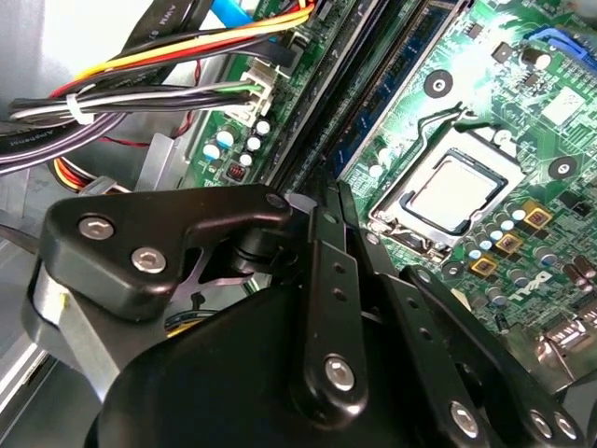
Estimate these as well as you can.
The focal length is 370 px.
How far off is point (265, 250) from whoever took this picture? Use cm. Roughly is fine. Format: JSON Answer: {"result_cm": 11}
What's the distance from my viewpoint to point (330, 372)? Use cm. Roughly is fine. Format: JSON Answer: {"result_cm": 7}
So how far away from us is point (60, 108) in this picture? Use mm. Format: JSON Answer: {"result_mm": 112}
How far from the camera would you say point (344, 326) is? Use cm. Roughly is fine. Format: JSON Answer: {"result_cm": 8}
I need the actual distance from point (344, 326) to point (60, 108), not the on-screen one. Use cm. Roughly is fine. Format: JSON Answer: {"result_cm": 11}
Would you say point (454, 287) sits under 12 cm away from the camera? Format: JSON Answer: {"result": false}
